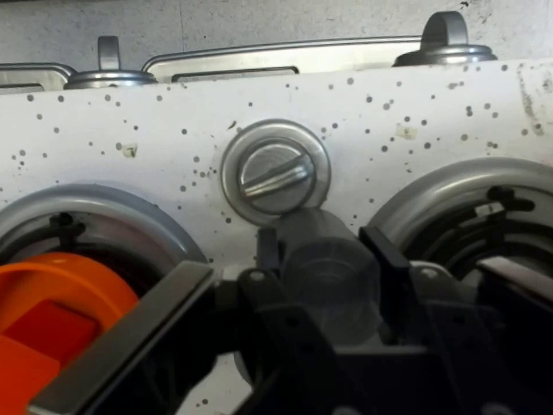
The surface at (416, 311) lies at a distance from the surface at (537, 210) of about 0.119 m.
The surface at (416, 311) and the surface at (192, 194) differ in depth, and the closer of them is the surface at (416, 311).
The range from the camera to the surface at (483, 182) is 0.202 m.
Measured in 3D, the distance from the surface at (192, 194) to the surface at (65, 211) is 0.064 m.
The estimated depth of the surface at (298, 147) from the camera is 0.201 m.
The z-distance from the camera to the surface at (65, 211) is 0.207 m.
